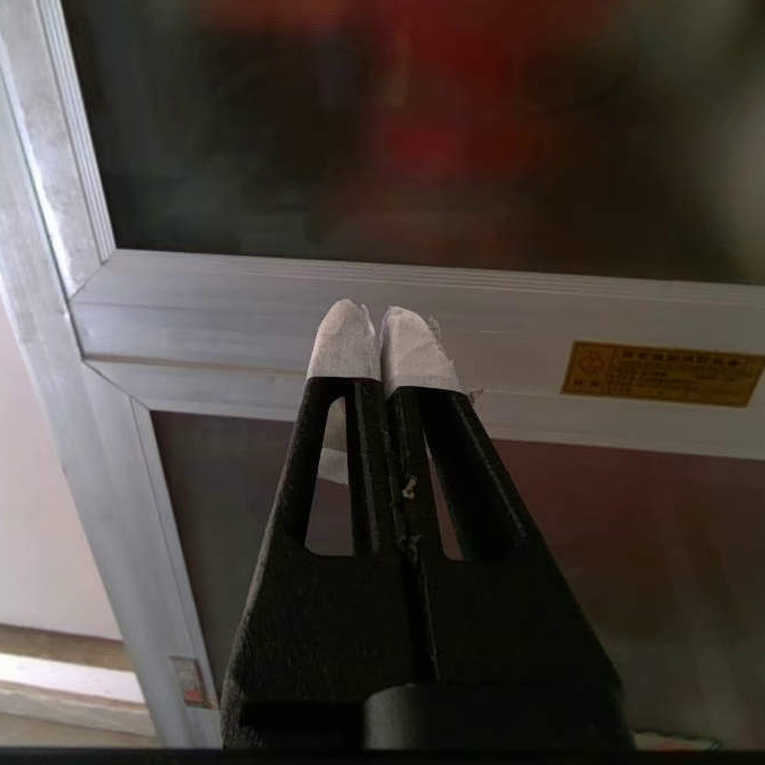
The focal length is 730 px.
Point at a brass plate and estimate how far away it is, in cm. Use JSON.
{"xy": [664, 374], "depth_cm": 33.9}
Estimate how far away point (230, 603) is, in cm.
54.1
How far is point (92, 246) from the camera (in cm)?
36.1
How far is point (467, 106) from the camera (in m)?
0.29
